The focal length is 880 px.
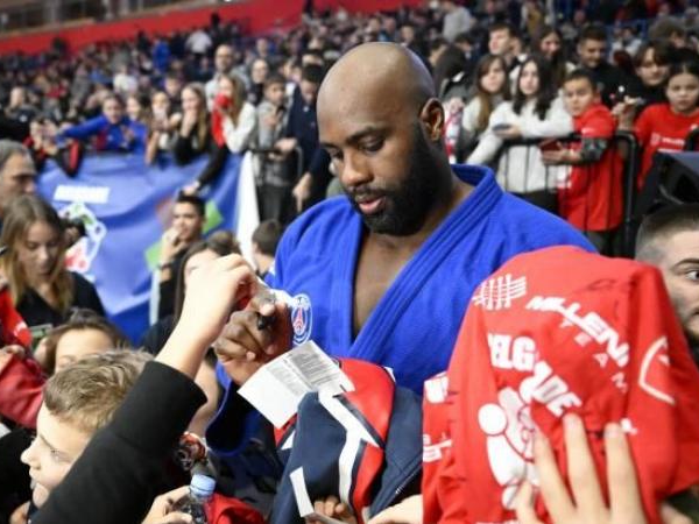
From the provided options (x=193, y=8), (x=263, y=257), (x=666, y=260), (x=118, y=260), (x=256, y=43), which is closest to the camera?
(x=666, y=260)

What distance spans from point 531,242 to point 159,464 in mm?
840

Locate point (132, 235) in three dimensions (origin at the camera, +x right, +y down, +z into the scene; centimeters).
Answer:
(-146, -18, 590)

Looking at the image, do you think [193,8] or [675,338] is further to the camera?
[193,8]

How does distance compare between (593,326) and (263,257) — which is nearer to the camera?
(593,326)

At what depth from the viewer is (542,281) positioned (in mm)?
1039

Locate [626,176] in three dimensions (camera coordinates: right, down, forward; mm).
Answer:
(1475, -457, 4666)

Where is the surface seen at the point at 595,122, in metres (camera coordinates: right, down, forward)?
(1.31, -0.74, 4.64)

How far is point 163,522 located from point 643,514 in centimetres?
84

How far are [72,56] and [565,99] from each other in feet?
67.3

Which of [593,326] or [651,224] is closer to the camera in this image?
[593,326]

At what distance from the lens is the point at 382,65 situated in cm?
174

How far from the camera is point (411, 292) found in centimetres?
170

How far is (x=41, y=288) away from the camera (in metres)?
3.54

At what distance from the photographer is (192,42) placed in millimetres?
18741

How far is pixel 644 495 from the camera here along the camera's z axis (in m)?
0.97

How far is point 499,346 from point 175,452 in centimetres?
87

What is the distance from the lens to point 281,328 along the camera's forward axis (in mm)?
1629

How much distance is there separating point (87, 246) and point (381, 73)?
15.2 ft

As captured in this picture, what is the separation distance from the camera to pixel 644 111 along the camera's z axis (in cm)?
484

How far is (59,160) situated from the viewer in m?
6.39

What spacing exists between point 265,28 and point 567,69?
1591cm

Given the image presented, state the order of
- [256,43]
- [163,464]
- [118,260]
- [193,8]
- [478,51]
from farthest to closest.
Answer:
[193,8]
[256,43]
[478,51]
[118,260]
[163,464]
